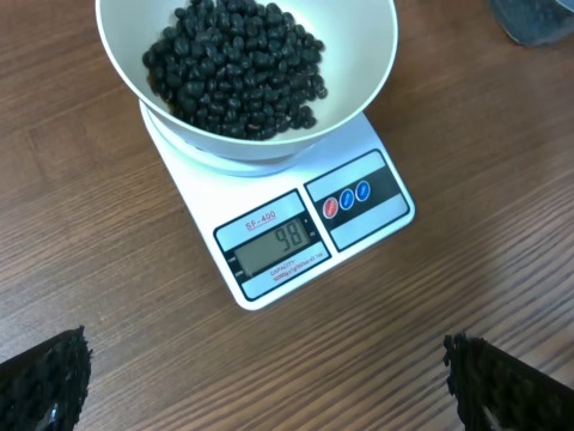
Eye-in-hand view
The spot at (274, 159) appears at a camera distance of 0.249 meters.
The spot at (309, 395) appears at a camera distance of 0.269 meters.
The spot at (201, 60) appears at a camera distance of 0.250 meters.
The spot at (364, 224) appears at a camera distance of 0.287 meters.
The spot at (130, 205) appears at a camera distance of 0.280 meters.
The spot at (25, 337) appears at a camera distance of 0.248 meters.
